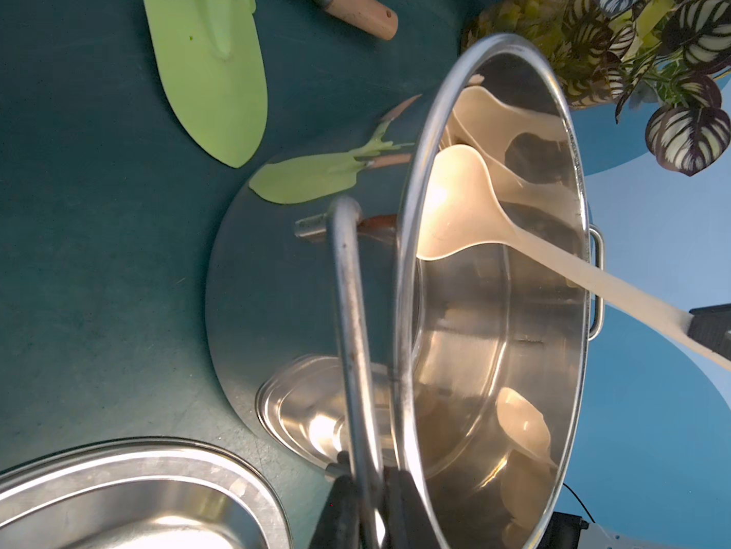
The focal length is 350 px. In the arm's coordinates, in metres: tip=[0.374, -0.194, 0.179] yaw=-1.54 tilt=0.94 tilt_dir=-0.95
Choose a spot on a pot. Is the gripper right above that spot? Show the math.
Pot: at (473, 329)
Where the gripper would land: (166, 356)
Offset right in the image: about 0.230 m
Offset up in the image: about -0.006 m, after correcting for the viewing angle (in raw pixels, the point is above the landing spot)
Image right, in the arm's axes = (cos(yaw), sin(yaw)) = (cos(-1.54), sin(-1.54)) = (0.031, -1.000)
Image up, in the arm's axes = (-sin(yaw), cos(yaw)) = (1.000, 0.031)
Move = offset right * image right + offset up * image up = 0.230 * (0.031, -1.000) + (-0.006) * (1.000, 0.031) = (0.001, -0.230) m
Target = tip + move = (0.374, -0.194) + (0.001, -0.230) = (0.375, -0.424) m
Length of the move = sqrt(0.001^2 + (-0.230)^2) = 0.230 m
Lined up (within 0.02 m)? 0.230 >= 0.02, so no
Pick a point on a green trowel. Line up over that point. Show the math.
Green trowel: at (202, 24)
Where the gripper would land: (166, 356)
Offset right in the image: about 0.016 m
Offset up in the image: about 0.188 m
Image right, in the arm's axes = (cos(yaw), sin(yaw)) = (cos(-1.54), sin(-1.54)) = (0.031, -1.000)
Image up, in the arm's axes = (-sin(yaw), cos(yaw)) = (1.000, 0.031)
Move = offset right * image right + offset up * image up = 0.016 * (0.031, -1.000) + 0.188 * (1.000, 0.031) = (0.188, -0.010) m
Target = tip + move = (0.374, -0.194) + (0.188, -0.010) = (0.562, -0.204) m
Length of the move = sqrt(0.188^2 + (-0.010)^2) = 0.188 m
Lined up before the move (within 0.02 m)? 0.188 >= 0.02, so no
